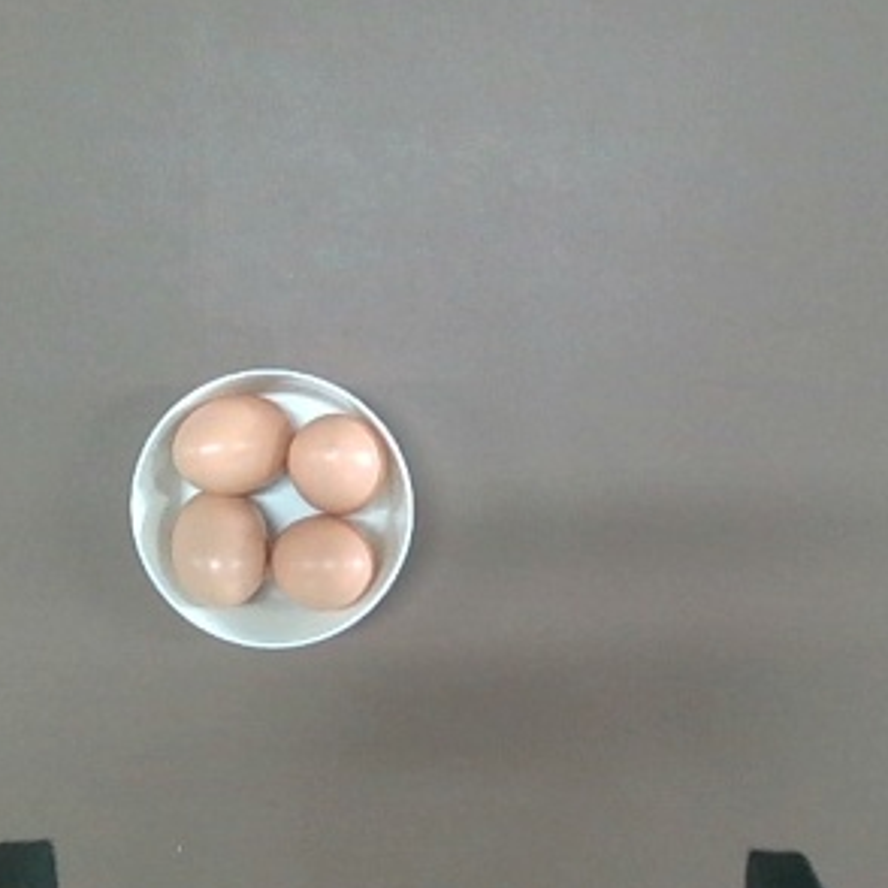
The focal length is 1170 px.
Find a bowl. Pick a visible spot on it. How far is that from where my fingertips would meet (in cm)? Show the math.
Where the fingertips would meet: at (413, 877), depth ≈ 16.4 cm
Bowl: at (273, 620), depth ≈ 50.9 cm
Forward = object depth - fingertip depth = 50.9 - 16.4 = 34.5 cm
Right of the fingertips ≈ -8.4 cm
Down from the fingertips ≈ 1.4 cm
Total distance = √(forward² + right² + down²) = √(34.5² + (-8.4)² + 1.4²) = 35.5 cm
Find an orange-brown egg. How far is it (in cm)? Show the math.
Pixel: (218, 545)
Edges: (218, 496), (218, 605)
Size in the image = 605 - 496 = 109 px
Physical size ≈ 4.6 cm
Depth = focal length × physical size / size in the image = 1170 × 4.6 / 109 = 49.4 cm
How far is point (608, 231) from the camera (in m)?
0.53
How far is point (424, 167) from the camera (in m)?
0.52
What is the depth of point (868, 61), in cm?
52.0
